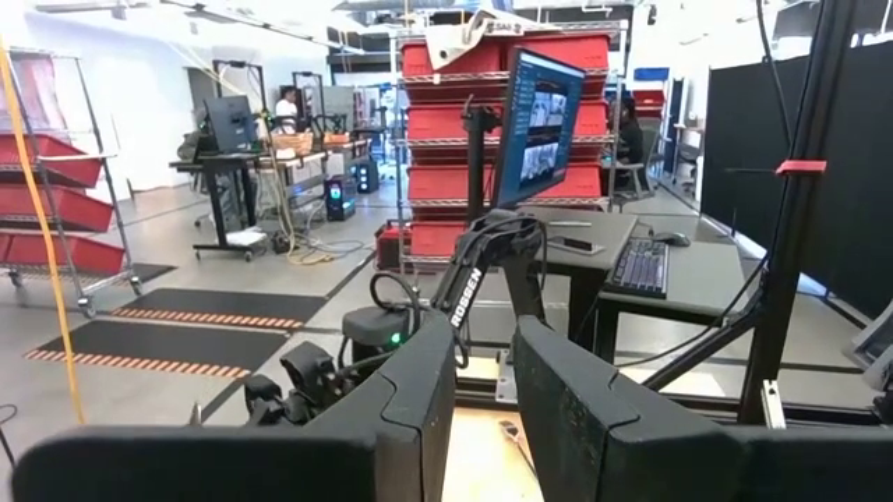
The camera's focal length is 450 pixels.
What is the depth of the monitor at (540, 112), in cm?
129.3
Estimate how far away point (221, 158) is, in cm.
376.5
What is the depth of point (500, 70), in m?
2.325
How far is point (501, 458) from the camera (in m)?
0.727
